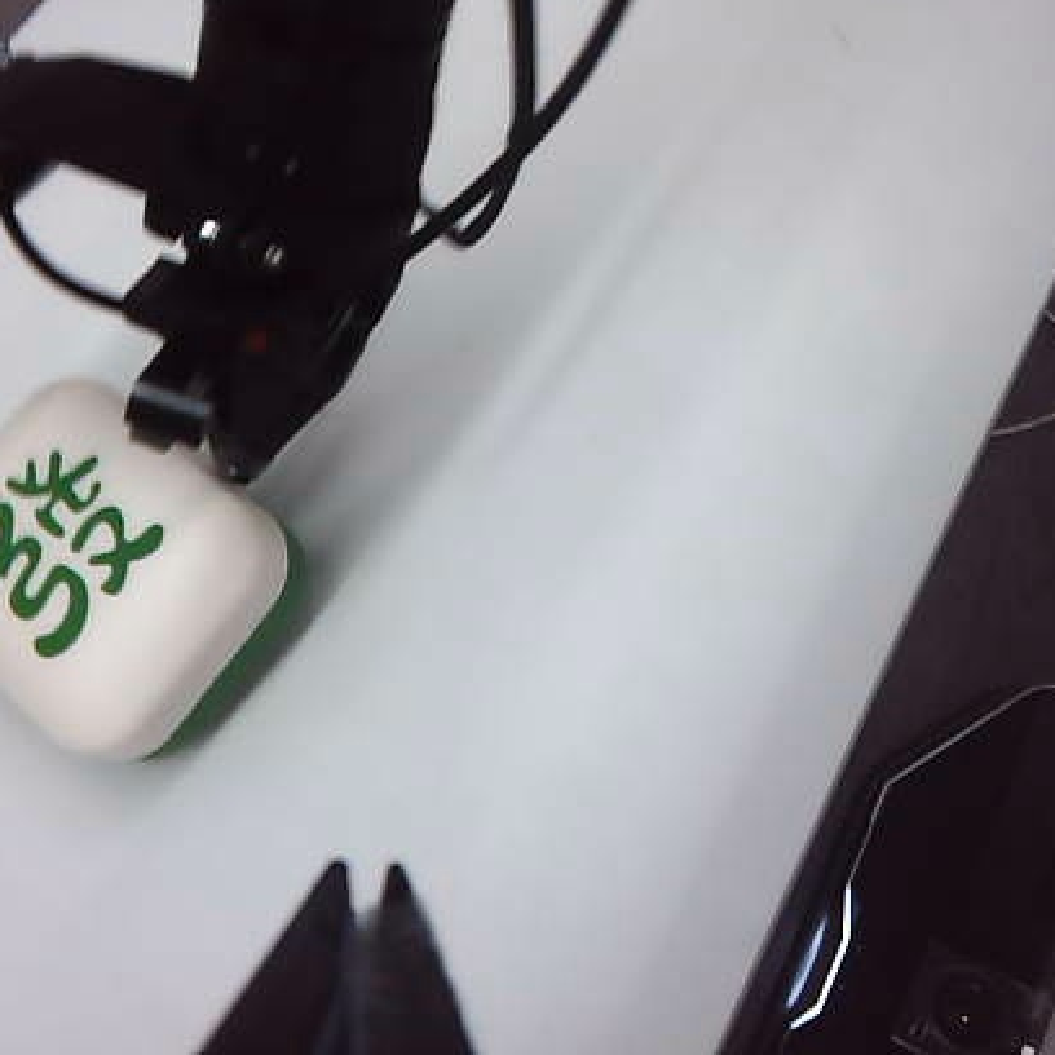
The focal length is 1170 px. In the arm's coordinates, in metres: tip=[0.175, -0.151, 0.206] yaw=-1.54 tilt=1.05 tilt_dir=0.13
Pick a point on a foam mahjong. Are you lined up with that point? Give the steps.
Foam mahjong: pixel (89, 564)
Spot straight below the gripper: below the image
Error right in the image ≈ -0.135 m
Error up in the image ≈ 0.124 m
Image right, in the arm's axes = (cos(yaw), sin(yaw)) = (cos(-1.54), sin(-1.54)) = (0.031, -1.000)
Image up, in the arm's axes = (-sin(yaw), cos(yaw)) = (1.000, 0.031)
Move = error right * image right + error up * image up = -0.135 * (0.031, -1.000) + 0.124 * (1.000, 0.031) = (0.120, 0.139) m
New position = tip + move = (0.175, -0.151) + (0.120, 0.139) = (0.295, -0.012) m
Distance to move = sqrt(0.120^2 + 0.139^2) = 0.184 m
Lined up (within 0.02 m)? 0.184 >= 0.02, so no
